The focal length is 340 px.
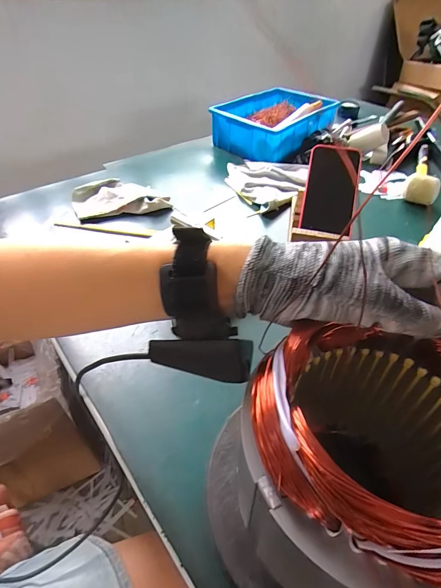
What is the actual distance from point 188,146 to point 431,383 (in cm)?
79.8

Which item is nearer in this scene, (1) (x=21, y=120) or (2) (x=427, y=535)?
(2) (x=427, y=535)

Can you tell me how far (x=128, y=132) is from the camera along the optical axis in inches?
49.98

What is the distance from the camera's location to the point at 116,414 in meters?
0.355

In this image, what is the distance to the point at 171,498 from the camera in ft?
0.975

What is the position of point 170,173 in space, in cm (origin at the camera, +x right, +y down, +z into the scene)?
(-11.2, -27.2, 76.3)

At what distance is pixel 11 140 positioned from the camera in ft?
3.662

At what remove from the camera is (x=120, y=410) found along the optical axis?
0.358 meters

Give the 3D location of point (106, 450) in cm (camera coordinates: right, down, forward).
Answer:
(-32.7, 44.9, 97.5)

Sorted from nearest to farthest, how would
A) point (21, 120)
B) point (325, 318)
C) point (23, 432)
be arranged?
point (325, 318)
point (23, 432)
point (21, 120)

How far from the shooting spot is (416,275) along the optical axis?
0.662ft

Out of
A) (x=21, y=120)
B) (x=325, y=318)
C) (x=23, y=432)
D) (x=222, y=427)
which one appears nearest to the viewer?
(x=325, y=318)

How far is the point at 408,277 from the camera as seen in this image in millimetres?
202

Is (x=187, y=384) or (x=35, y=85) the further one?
(x=35, y=85)

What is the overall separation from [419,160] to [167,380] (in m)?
0.730

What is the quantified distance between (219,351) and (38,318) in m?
0.122

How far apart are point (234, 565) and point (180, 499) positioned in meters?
0.066

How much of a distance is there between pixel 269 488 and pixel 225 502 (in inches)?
5.25

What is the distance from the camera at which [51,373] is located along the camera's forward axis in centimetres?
70.9

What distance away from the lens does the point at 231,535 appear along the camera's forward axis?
0.865 ft

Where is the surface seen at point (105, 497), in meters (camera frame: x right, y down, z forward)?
(-0.316, 0.559, 0.931)

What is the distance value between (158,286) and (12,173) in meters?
1.247

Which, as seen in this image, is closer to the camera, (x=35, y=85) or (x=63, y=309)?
(x=63, y=309)
